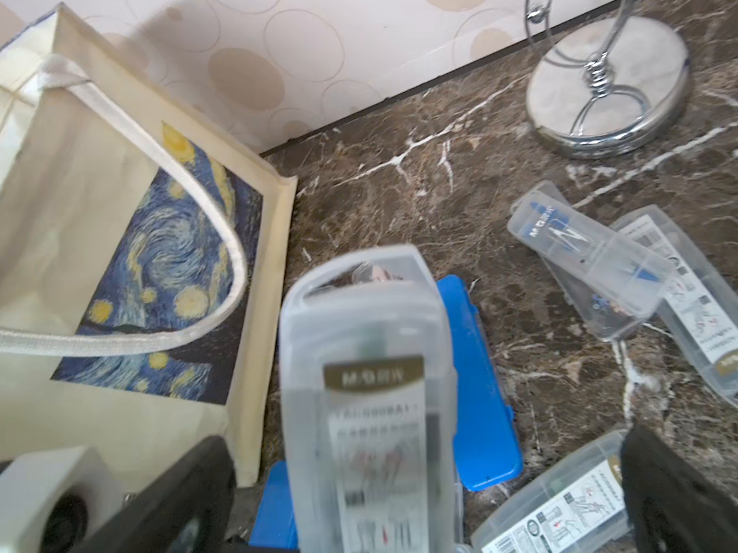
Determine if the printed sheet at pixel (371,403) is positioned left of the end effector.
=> Yes.
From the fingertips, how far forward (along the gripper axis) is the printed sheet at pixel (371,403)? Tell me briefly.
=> 0.6 cm along the approach axis.
